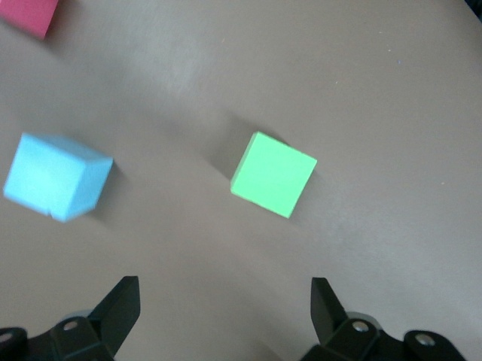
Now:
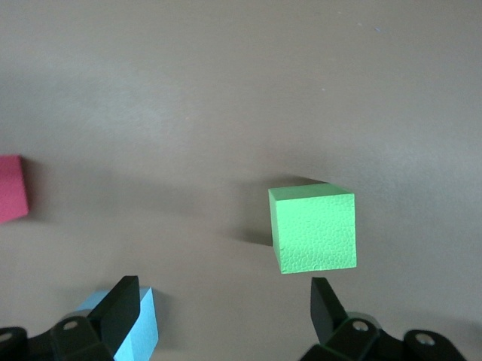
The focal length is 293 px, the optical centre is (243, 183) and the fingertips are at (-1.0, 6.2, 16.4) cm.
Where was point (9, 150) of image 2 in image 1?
out of view
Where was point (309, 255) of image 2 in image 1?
[259, 189]
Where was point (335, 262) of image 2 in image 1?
[275, 205]
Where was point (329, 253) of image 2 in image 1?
[274, 196]
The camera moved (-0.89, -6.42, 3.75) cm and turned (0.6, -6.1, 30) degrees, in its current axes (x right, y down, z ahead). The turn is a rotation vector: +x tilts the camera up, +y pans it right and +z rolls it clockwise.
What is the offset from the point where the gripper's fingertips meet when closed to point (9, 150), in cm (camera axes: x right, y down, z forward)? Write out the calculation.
In image 1: out of view, so can't triangulate
Estimated depth ≈ 28.0 cm
Right of the camera ≈ -22.6 cm
Down from the camera ≈ -3.3 cm
From the fingertips = (right, down, depth) - fingertips = (-22.6, -3.3, 28.0) - (-1.0, 6.2, 16.4) = (-21.6, -9.5, 11.6) cm
Would closing now pinch that exact spot? no
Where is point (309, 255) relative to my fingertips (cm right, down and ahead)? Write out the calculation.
In image 1: (259, 189)
Lens distortion: small
Without the rotation = (259, 189) rotated by (-0.6, 6.1, -30) degrees = (291, 175)
Shift in y = 175 - 255 = -80 px
Pixels from centre = 175 - 183 = -8 px
Depth = (focal length * move down - pixels from centre * move ahead) / shift = (293 * (-6.42) - (-8) * 3.75) / (-80) = (-1881.06 - (-30)) / (-80) = -1851.06 / (-80) = 23.1 cm
Right of the camera = (x - centre x) * depth / focal length = (309 - 243) * 23.1 / 293 = 5.2 cm
Down from the camera = (y - centre y) * depth / focal length = (255 - 183) * 23.1 / 293 = 5.7 cm
From the fingertips = (right, down, depth) - fingertips = (5.2, 5.7, 23.1) - (-1.0, 6.2, 16.4) = (6.2, -0.5, 6.7) cm
Would closing now pinch that exact spot? no
